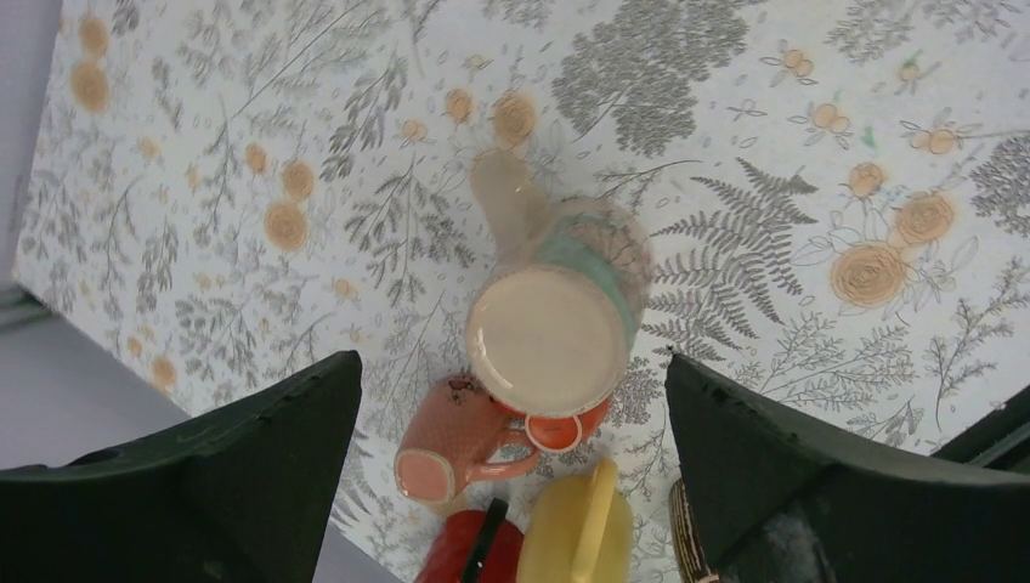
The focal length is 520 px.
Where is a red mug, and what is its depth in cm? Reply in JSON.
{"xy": [477, 545], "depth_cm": 38.8}
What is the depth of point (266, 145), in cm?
39.4
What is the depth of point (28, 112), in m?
0.444
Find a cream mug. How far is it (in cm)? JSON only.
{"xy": [555, 312], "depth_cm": 22.4}
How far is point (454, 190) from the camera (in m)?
0.365
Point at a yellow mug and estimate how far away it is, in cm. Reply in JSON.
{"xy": [577, 543], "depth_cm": 34.4}
